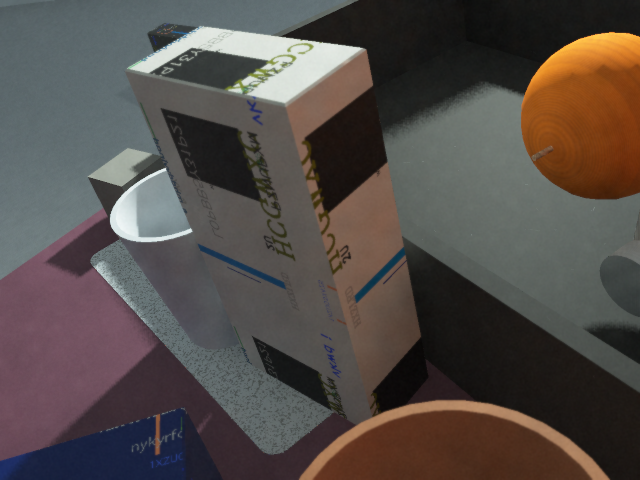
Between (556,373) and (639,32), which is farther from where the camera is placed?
(639,32)

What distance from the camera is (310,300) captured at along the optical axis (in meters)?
0.265

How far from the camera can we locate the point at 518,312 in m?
0.237

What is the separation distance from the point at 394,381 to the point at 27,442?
0.187 m

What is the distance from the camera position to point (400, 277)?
276 millimetres

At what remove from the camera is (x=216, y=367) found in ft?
1.163

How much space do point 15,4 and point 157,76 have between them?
3873 millimetres

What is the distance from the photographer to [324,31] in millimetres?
506

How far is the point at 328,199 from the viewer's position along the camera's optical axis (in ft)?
0.751

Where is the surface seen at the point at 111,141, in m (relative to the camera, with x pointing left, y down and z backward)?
(0.619, -0.292, -2.060)

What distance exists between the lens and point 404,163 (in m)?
0.459

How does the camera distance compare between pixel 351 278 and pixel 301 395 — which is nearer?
pixel 351 278

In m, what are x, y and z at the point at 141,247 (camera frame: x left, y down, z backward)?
(0.081, 0.003, -0.314)

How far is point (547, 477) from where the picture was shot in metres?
0.167

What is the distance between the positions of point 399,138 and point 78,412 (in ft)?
0.896

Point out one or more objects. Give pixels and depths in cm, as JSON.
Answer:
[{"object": "box", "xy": [291, 209], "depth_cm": 23.5}]

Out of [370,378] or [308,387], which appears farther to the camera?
[308,387]

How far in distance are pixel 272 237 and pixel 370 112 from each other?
59 mm
